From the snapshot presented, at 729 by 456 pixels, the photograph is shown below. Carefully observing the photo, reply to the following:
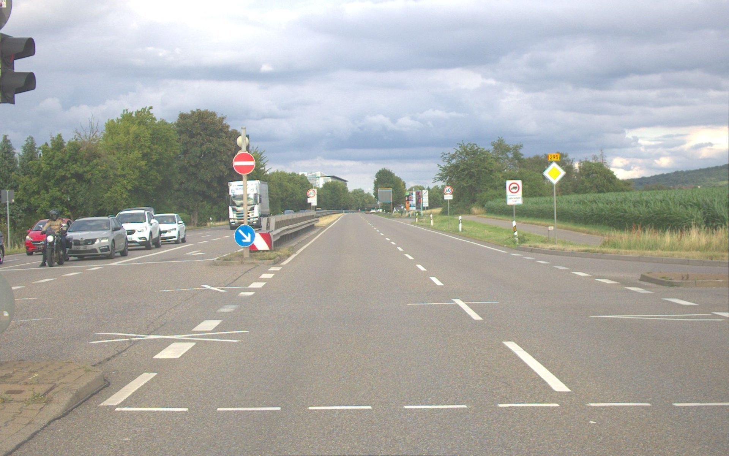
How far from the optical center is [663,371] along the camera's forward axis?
1220cm

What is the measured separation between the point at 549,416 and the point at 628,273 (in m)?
21.9

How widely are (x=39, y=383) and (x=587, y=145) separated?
36.5 m

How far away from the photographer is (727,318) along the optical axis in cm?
1810

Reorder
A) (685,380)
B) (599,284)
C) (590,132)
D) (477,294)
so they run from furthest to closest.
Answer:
1. (590,132)
2. (599,284)
3. (477,294)
4. (685,380)

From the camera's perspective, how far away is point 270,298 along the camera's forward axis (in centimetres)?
2179

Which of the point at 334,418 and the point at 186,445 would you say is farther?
the point at 334,418

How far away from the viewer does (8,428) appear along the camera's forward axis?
28.9 feet

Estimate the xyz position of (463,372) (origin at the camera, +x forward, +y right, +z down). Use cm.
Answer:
(1230, 96, 139)

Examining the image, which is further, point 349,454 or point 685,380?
point 685,380

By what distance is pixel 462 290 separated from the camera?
935 inches

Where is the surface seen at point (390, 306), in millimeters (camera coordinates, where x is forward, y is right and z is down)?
(20126, 441, 1283)

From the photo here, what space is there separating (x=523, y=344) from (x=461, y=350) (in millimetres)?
1101

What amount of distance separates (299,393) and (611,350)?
4.59 meters

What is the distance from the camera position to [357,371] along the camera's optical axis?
39.6 ft

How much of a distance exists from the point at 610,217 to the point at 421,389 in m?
68.8

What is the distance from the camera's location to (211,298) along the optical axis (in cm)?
2176

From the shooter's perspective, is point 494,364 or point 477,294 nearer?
point 494,364

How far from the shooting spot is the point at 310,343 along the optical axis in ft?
48.4

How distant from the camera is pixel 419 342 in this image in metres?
14.9

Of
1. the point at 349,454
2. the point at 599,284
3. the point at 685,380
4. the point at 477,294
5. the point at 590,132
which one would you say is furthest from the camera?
the point at 590,132

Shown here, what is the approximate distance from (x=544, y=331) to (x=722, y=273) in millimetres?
15507

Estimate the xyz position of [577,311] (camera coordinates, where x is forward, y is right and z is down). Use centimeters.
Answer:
(1920, 318, 129)
